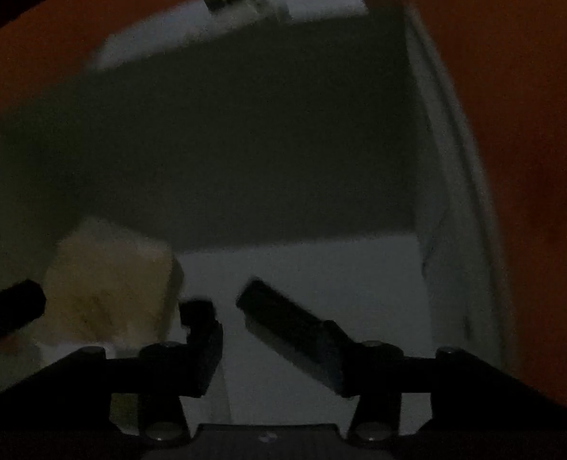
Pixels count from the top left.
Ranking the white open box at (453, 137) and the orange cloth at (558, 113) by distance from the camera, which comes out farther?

It would be the orange cloth.

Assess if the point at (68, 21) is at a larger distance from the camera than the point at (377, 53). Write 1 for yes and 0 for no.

1

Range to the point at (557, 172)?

About 262 mm from the camera.

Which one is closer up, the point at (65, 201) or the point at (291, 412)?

I'd say the point at (291, 412).

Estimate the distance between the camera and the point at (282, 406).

It's 249 mm away.

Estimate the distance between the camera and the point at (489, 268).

I'd say 119 mm.

